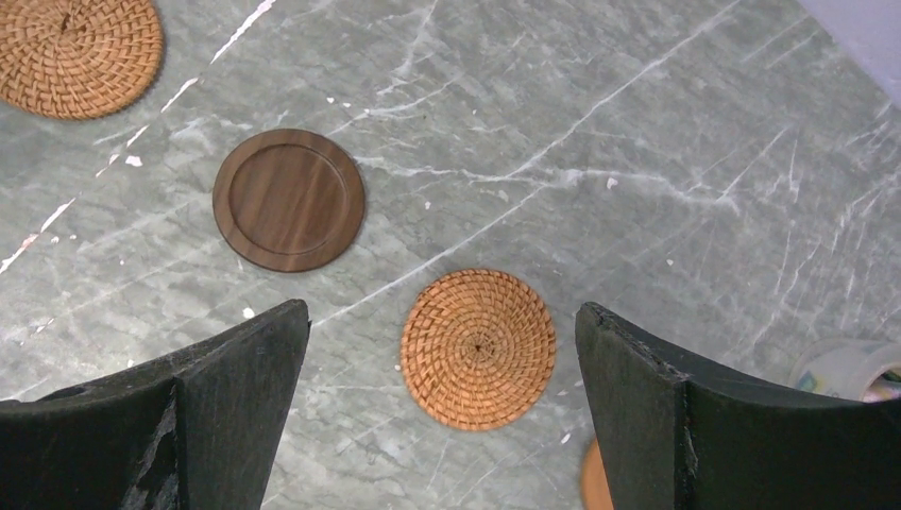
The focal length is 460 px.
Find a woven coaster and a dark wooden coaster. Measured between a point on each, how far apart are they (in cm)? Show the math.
Woven coaster: pixel (479, 340), depth ≈ 30.7 cm
Dark wooden coaster: pixel (289, 193), depth ≈ 28.6 cm
Offset across the image ≈ 15.2 cm
Depth offset = 30.7 − 28.6 = 2.1 cm
Distance = √(offset across the image² + depth offset²) = √(15.2² + 2.1²) = 15.3 cm
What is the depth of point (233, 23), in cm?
29.0
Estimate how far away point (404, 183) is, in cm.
30.9
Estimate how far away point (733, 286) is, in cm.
36.5
